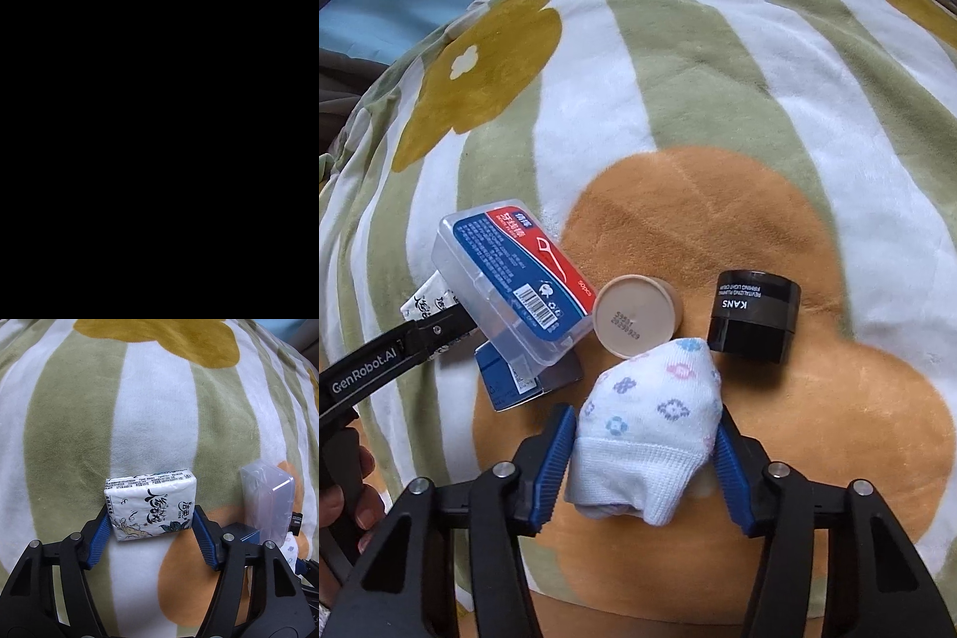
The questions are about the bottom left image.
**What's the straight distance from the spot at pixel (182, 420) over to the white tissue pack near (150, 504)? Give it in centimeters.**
7.3 cm

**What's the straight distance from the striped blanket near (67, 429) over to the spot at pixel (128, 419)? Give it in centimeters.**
5.2 cm

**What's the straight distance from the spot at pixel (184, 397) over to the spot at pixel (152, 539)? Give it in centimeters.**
12.2 cm

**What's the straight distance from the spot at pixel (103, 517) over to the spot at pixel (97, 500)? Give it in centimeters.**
1.8 cm

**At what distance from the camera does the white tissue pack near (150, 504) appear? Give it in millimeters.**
95 mm

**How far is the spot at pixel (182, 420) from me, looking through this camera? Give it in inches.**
4.7 in

